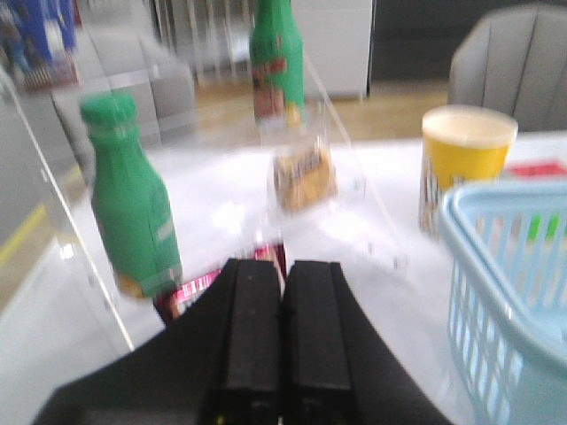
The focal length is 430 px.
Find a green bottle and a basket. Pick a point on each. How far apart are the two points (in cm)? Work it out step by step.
Green bottle: at (130, 201), depth ≈ 36.9 cm
Basket: at (502, 230), depth ≈ 44.8 cm
Difference across the image ≈ 35.5 cm
Depth difference = 44.8 - 36.9 = 7.9 cm
Distance = sqrt(difference across the image^2 + depth difference^2) = sqrt(35.5^2 + 7.9^2) = 36.4 cm
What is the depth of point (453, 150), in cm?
56.3
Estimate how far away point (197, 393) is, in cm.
6.4
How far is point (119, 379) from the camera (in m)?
0.07
